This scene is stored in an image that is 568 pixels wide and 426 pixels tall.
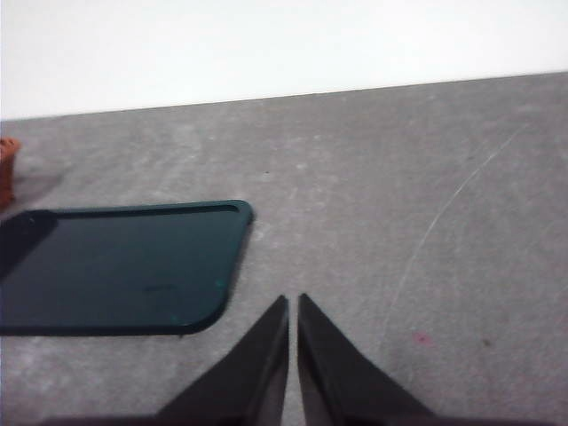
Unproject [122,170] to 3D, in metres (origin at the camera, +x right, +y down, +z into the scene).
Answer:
(-0.215, -0.052, 0.514)

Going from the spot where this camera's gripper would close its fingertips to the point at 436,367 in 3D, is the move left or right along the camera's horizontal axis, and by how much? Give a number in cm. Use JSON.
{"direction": "right", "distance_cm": 8.2}

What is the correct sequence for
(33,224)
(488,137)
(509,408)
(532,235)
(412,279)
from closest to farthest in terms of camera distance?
(509,408)
(412,279)
(532,235)
(33,224)
(488,137)

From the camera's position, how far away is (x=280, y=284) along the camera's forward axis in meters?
0.30

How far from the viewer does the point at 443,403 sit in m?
0.21

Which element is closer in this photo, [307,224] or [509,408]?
[509,408]

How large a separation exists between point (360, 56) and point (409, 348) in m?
0.52

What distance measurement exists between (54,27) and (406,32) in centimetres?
57.1

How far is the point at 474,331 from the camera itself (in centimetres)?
24.7

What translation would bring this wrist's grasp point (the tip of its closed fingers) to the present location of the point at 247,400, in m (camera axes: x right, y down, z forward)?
(-0.009, 0.003, -0.053)

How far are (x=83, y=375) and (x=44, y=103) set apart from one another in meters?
0.65

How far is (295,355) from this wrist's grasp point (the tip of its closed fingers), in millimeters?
138

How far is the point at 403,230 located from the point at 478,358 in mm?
130

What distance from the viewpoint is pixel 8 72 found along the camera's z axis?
709mm

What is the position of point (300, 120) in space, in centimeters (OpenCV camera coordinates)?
(1.4, -13.5, 59.0)

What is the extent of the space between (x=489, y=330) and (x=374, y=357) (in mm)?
73

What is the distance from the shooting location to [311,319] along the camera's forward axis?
0.337 ft

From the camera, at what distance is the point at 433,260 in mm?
306

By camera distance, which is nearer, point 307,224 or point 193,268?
point 193,268

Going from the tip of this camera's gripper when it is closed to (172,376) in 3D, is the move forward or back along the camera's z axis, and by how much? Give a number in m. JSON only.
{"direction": "forward", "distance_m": 0.124}

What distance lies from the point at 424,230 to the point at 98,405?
10.50 inches

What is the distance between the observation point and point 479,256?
0.30m

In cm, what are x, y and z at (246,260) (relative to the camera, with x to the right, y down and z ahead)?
(-3.7, 4.1, 33.2)

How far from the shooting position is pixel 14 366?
268 mm

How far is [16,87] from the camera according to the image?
72.4 centimetres

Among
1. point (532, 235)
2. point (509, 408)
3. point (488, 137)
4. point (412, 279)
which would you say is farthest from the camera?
point (488, 137)

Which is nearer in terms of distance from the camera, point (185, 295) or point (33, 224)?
point (185, 295)
